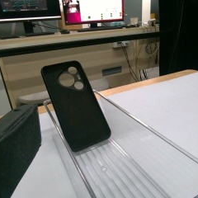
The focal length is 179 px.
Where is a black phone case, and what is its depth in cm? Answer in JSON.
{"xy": [76, 106], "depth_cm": 31.9}
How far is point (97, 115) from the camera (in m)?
0.32
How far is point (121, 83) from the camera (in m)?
2.05
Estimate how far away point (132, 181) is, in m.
0.23
